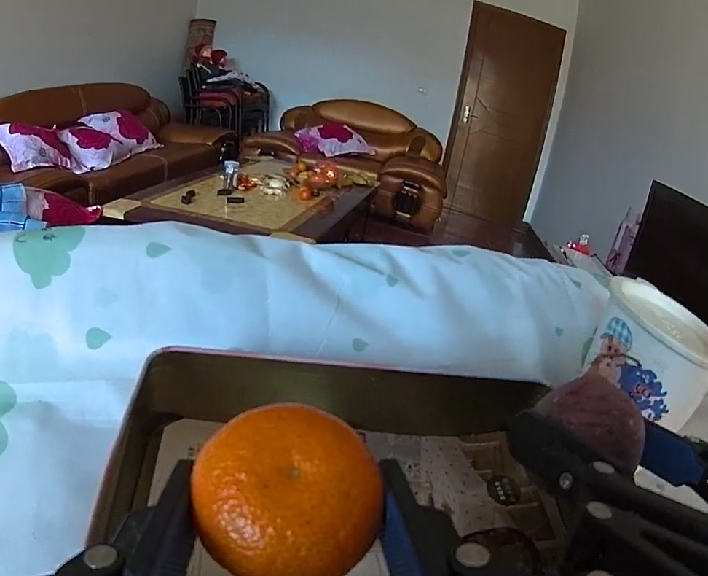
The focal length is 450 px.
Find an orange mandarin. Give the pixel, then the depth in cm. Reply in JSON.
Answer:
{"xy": [289, 498], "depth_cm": 8.4}

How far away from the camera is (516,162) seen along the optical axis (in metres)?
4.02

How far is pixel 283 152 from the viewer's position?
127.59 inches

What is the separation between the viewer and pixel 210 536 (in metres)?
0.08

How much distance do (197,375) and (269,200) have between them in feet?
5.17

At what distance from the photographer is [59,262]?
20.7cm

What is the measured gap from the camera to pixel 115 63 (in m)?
2.89

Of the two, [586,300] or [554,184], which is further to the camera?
[554,184]

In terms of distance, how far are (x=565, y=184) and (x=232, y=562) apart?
154.21 inches

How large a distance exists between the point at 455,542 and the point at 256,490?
43mm

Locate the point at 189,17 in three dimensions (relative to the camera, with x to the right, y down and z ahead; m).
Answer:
(-1.474, -2.777, 3.646)

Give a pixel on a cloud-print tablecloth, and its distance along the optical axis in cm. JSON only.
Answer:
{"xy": [22, 324], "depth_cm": 18.9}

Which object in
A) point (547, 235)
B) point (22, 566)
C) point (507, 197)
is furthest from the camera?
point (507, 197)

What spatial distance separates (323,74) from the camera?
3.89 m

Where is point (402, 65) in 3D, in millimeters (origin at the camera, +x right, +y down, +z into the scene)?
(507, -2071, 3786)

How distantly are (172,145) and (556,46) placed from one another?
3524 millimetres

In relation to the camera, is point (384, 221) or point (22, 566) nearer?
point (22, 566)

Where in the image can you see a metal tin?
[135, 435]

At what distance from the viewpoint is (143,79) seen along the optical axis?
3294mm

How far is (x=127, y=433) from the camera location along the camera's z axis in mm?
133
